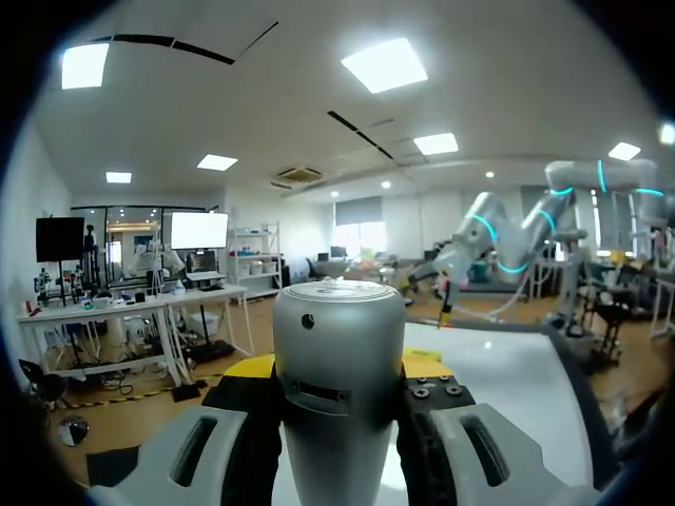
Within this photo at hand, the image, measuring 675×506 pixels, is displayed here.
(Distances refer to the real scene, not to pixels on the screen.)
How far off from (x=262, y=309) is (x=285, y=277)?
1563 mm

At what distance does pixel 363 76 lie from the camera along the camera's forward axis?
147.1cm

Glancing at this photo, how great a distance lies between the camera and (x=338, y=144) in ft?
10.057

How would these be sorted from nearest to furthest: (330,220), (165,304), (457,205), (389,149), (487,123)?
(165,304), (487,123), (389,149), (457,205), (330,220)

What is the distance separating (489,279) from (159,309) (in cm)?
278.1

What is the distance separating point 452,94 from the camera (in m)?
1.635

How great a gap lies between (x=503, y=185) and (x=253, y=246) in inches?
241.29

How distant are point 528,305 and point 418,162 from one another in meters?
3.343

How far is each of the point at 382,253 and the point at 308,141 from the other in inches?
137.00

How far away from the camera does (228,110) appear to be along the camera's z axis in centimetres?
181.0

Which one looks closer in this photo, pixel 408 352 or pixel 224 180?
pixel 408 352

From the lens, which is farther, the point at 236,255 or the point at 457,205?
the point at 457,205

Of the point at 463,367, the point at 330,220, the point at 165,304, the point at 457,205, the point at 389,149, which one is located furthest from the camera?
the point at 330,220

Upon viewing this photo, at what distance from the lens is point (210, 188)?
4.359 meters

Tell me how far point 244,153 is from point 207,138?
0.754 meters

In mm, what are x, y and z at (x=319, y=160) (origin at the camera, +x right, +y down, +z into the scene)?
(-418, -1769, 3656)

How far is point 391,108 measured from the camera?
6.782ft

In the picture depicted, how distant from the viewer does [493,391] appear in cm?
32.9

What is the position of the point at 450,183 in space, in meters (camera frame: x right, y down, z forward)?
(2.467, -1.759, 4.469)

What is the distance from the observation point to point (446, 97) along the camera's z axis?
1.719 metres

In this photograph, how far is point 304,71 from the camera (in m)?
1.429

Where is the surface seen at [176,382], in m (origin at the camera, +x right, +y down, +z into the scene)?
(-1.355, 0.991, 1.243)
